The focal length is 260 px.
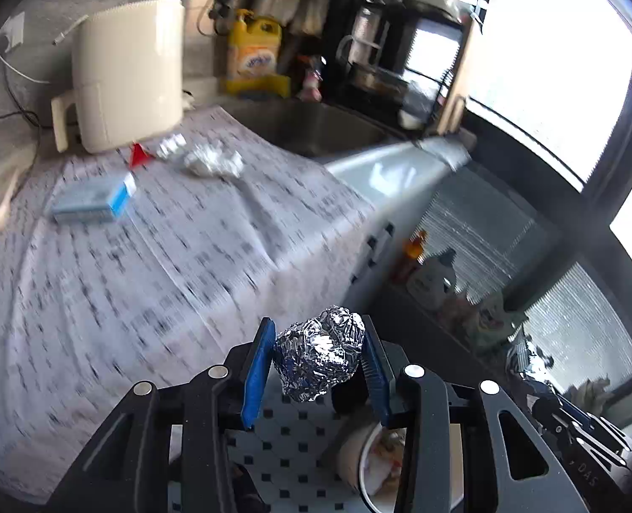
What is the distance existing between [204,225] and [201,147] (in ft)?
0.518

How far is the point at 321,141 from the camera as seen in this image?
0.654m

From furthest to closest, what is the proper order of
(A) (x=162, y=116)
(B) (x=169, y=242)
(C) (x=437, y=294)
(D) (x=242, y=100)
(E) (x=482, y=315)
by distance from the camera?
(C) (x=437, y=294) → (E) (x=482, y=315) → (D) (x=242, y=100) → (A) (x=162, y=116) → (B) (x=169, y=242)

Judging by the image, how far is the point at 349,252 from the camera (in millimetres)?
333

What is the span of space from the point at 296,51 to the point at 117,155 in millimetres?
607

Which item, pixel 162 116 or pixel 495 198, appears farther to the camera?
pixel 495 198

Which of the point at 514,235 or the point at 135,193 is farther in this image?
the point at 514,235

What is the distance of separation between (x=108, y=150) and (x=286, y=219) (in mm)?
350

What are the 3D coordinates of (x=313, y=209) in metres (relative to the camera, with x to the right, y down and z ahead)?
(-0.002, -0.052, 0.282)

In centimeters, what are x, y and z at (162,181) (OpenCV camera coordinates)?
(-19.4, -9.6, 27.9)

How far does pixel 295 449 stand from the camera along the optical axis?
0.814 m

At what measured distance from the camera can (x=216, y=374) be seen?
0.072 m

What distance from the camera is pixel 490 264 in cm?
75.4

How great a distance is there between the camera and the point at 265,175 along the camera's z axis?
305mm

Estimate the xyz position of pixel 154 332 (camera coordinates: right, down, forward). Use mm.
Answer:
(-121, 56, 161)

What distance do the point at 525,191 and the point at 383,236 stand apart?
522 millimetres

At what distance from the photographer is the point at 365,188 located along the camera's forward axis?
339mm

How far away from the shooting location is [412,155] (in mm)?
467

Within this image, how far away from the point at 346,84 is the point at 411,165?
0.341 m

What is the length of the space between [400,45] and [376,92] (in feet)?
1.017

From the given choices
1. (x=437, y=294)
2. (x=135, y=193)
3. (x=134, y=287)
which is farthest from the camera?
(x=437, y=294)

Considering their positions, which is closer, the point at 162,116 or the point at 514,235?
the point at 162,116

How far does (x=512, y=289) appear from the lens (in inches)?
28.15
